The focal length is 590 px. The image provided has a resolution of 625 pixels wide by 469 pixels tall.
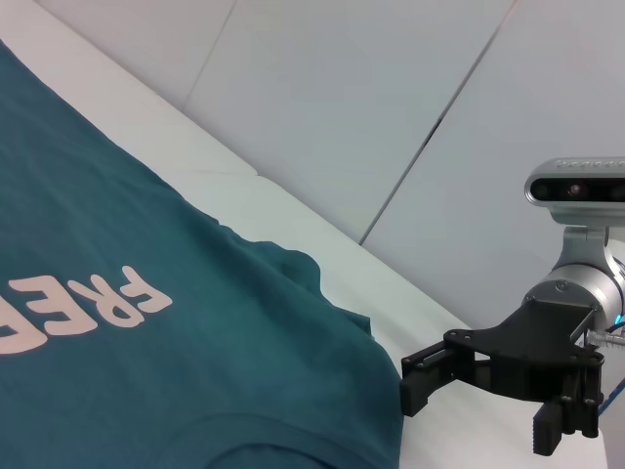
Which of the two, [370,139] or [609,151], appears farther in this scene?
[370,139]

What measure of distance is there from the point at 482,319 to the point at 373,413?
441 millimetres

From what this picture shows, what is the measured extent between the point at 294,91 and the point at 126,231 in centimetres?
47.0

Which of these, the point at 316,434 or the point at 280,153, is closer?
the point at 316,434

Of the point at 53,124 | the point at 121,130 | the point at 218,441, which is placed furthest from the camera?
the point at 121,130

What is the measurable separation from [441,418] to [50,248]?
347mm

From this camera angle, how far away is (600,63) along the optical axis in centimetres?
73.2

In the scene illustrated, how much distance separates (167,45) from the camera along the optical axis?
3.167ft

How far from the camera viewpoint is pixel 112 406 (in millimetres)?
315

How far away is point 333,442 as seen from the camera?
38.6 cm

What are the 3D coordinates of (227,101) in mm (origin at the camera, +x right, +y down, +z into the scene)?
(-124, -216, 938)

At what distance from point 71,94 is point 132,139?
9.9cm

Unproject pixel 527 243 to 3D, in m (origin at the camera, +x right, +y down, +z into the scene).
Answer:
(0.295, 0.007, 0.796)

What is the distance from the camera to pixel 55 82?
0.734m

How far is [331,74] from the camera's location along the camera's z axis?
86.4 cm

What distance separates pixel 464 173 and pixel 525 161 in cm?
7.9

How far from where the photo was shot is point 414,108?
82.5 cm

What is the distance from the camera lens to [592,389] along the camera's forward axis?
332mm

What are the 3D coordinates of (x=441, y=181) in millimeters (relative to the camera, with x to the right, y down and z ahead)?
(188, -79, 826)

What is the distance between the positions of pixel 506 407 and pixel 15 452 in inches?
19.92

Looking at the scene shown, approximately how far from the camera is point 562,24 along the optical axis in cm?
74.2

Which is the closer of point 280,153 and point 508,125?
point 508,125

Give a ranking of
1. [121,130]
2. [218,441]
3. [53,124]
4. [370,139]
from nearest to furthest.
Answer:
[218,441] → [53,124] → [121,130] → [370,139]
